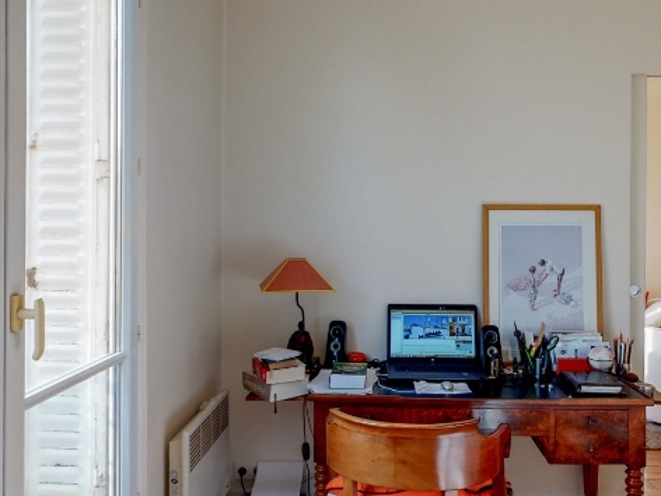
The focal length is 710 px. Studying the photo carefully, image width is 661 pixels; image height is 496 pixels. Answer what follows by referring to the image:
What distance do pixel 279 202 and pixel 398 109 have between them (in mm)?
681

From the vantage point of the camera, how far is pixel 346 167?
3.19 metres

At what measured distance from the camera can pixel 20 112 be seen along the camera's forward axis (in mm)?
1543

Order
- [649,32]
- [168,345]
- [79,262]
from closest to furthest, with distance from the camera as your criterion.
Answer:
[79,262] → [168,345] → [649,32]

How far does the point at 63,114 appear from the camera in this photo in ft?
5.93

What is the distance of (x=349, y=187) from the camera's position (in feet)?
10.5

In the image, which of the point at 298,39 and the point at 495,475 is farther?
the point at 298,39

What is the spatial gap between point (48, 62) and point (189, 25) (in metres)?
1.04

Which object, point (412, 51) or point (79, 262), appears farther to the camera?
point (412, 51)

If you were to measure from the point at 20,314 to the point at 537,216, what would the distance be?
7.31 ft

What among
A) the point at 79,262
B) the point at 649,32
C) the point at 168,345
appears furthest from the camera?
the point at 649,32

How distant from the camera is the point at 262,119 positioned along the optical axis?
3204 millimetres

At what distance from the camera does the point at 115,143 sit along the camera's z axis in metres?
2.09

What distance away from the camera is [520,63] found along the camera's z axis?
122 inches

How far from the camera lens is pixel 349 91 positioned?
3.17 metres

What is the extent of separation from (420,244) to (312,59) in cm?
97

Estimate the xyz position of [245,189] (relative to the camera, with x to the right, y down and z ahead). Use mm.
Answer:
(-375, -267, 3226)

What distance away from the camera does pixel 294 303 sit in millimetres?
3232

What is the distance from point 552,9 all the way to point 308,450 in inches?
87.5

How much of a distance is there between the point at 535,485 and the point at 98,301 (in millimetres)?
2159

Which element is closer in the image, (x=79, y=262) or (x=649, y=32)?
(x=79, y=262)

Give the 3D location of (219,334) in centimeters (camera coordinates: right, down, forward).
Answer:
(-49, 38, 323)

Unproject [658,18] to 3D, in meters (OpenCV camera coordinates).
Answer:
(1.47, -1.02, 3.02)
